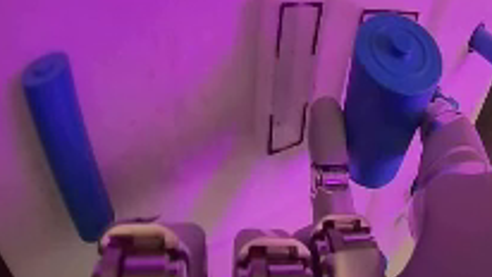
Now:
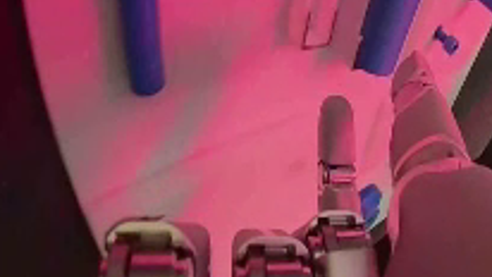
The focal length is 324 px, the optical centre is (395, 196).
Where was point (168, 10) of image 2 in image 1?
[106, 144]
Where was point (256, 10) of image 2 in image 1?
[210, 123]
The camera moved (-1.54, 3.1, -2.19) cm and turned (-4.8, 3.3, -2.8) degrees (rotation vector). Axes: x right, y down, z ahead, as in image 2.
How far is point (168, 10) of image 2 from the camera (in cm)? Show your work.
Same point in image 1: (106, 144)
Lens distortion: too large to triangulate
Depth ≈ 9.8 cm
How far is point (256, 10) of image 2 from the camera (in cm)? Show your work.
Same point in image 1: (210, 123)
Lens distortion: too large to triangulate
Depth ≈ 13.0 cm
